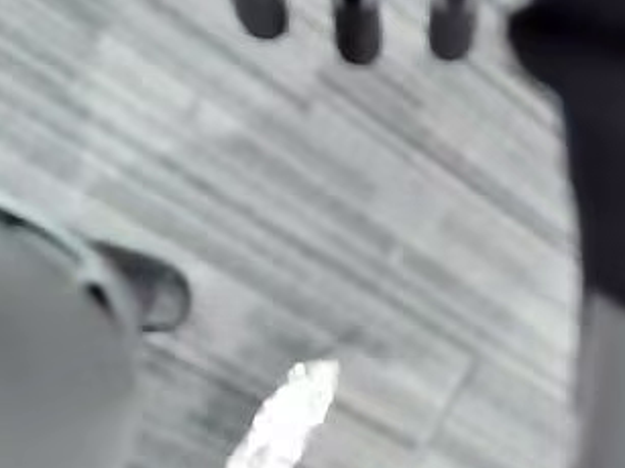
viewer distance to the surface at (169,247) (inches) = 24.3
Euclidean distance the surface at (465,220) to the surface at (591,182) (inches) = 24.7
the surface at (597,436) distance from the surface at (452,444) (inches) = 26.2
nearer item, the surface at (597,436) vs the surface at (540,316) = surface at (597,436)
depth gap the surface at (465,220) vs the surface at (591,182) (inches) = 24.1
depth at the surface at (452,444) (inches) = 27.2
range to the surface at (353,351) (inches) = 26.0
